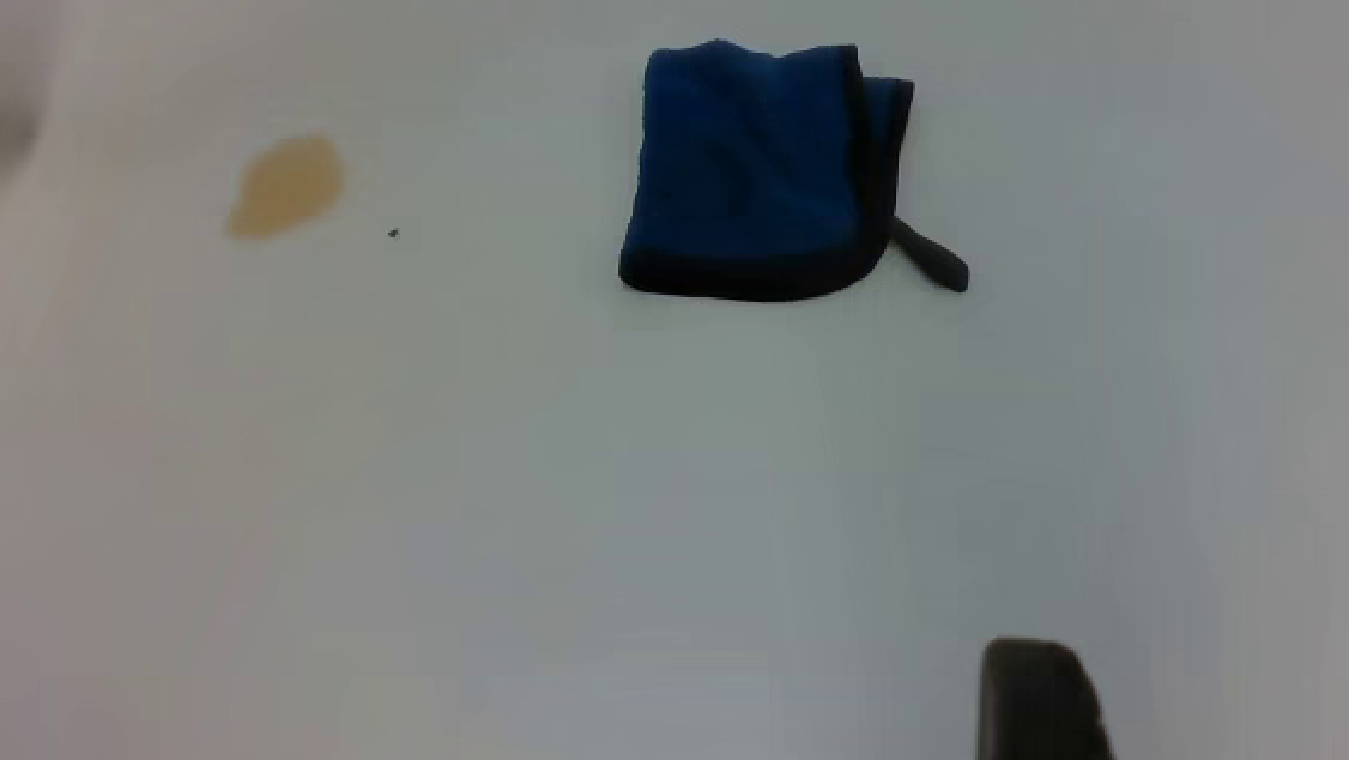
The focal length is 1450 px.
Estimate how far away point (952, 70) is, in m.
0.630
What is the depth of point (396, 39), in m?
0.657
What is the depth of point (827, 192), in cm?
58.1
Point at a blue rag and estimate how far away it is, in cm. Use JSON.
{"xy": [770, 161], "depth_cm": 59.1}
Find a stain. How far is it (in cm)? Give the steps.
Location: (295, 181)
Opposite edges: (234, 211), (339, 159)
Size in pixels = sqrt((339 - 234)^2 + (211 - 159)^2) = 117 px
Real size ≈ 4.8 cm
Depth = focal length * real size / size in pixels = 1450 * 4.8 / 117 = 59.5 cm
